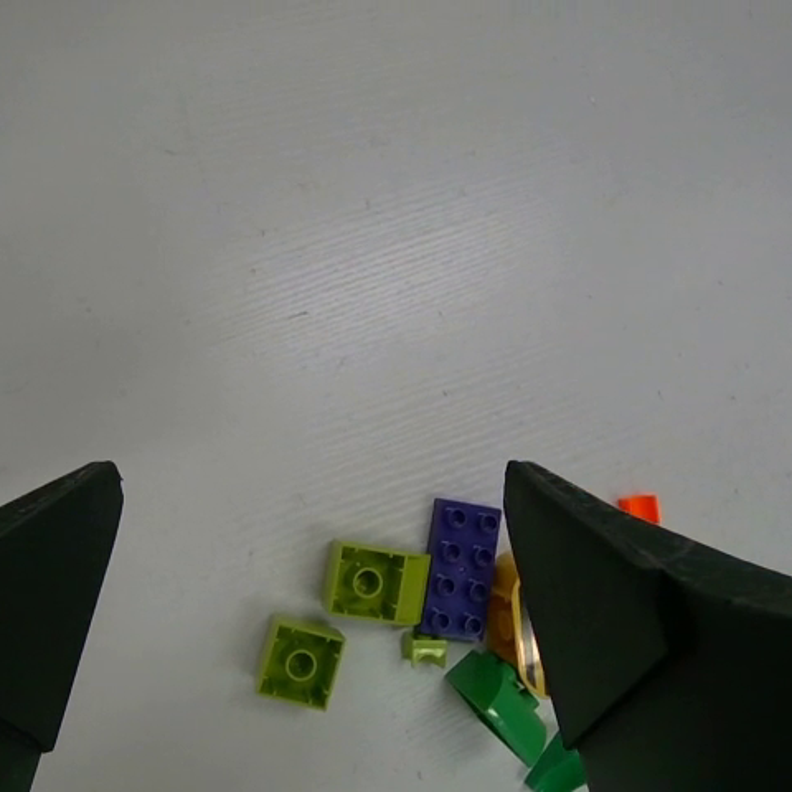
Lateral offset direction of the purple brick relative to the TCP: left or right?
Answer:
right
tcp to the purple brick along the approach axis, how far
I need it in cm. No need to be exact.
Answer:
6cm
